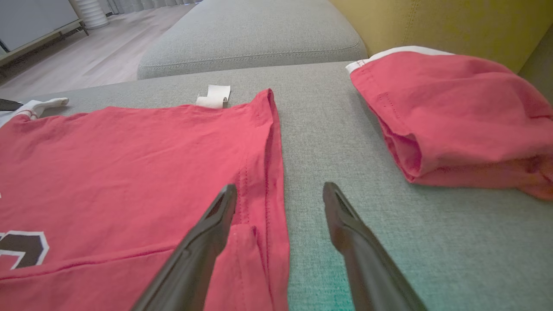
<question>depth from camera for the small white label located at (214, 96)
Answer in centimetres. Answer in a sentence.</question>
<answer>The estimated depth of the small white label located at (214, 96) from the camera is 22.8 centimetres.</answer>
